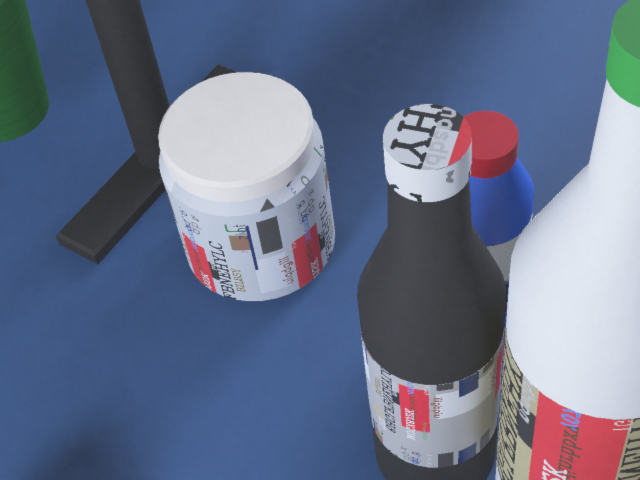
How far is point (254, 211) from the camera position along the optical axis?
1.860 ft

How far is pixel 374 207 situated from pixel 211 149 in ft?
0.436

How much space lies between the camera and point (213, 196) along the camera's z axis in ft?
1.845

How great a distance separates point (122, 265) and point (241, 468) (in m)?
0.151

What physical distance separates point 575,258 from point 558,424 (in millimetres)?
83

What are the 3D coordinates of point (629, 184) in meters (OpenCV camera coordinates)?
(0.092, -0.017, 0.340)

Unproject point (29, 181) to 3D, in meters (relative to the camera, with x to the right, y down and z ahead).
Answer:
(-0.179, -0.036, 0.704)

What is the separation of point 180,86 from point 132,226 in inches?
4.61

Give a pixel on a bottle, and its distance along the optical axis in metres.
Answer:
(432, 309), 0.431 metres

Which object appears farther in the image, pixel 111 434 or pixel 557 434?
pixel 111 434

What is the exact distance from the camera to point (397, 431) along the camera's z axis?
505 millimetres

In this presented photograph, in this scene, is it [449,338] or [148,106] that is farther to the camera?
[148,106]

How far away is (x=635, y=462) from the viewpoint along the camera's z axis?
1.429ft

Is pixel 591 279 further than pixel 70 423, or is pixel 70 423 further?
pixel 70 423

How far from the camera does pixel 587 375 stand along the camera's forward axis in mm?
388

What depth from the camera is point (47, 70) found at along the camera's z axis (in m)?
0.763

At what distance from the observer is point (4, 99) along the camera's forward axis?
64.9 cm

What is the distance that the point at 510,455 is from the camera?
480 millimetres
